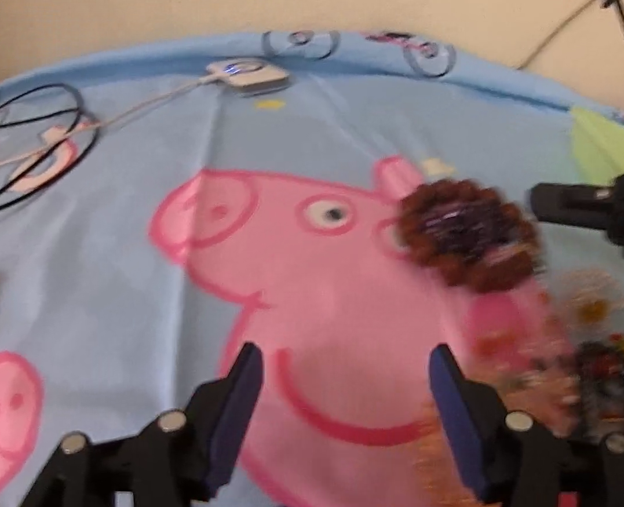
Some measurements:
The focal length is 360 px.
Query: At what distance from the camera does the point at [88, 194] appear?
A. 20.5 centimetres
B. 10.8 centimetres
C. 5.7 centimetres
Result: A
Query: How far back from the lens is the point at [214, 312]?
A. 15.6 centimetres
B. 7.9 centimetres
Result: A
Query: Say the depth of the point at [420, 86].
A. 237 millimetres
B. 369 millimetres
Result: B
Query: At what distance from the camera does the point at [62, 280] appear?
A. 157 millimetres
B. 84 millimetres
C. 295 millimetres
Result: A
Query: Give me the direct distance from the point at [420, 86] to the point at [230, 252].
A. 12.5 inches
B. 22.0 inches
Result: A
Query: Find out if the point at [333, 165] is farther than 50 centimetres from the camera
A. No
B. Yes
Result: A
